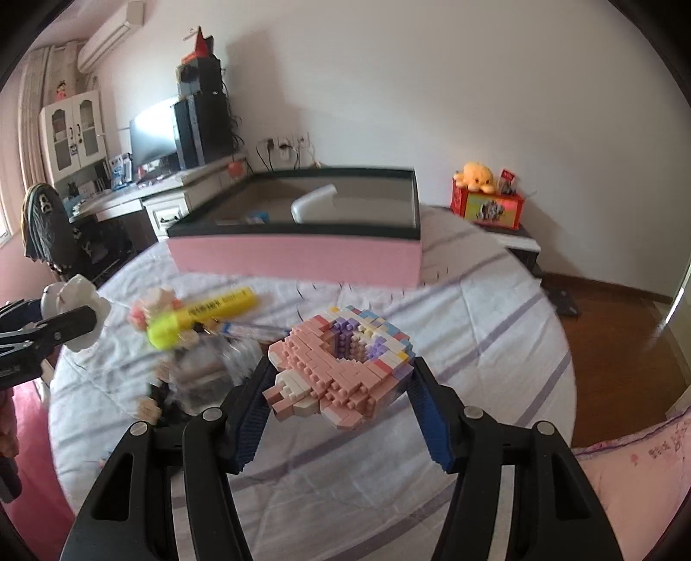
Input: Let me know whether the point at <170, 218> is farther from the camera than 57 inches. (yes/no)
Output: No.
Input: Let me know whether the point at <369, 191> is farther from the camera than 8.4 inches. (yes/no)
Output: Yes.
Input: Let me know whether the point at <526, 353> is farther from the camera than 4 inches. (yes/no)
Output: Yes.
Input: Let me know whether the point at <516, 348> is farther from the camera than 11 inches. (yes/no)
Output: No.
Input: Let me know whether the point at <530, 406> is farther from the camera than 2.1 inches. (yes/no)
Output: Yes.
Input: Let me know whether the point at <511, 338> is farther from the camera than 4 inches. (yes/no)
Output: Yes.
